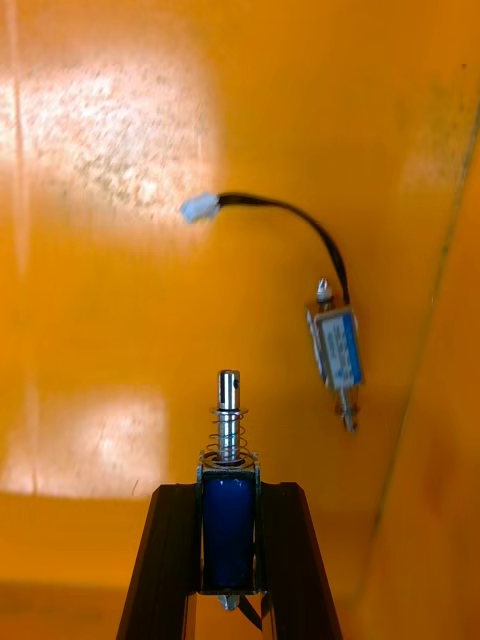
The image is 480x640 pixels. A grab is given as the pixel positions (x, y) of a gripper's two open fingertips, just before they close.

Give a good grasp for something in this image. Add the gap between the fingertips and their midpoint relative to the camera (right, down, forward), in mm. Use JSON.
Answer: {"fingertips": [[283, 349], [378, 325]], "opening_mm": 36, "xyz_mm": [37, 10, 146]}

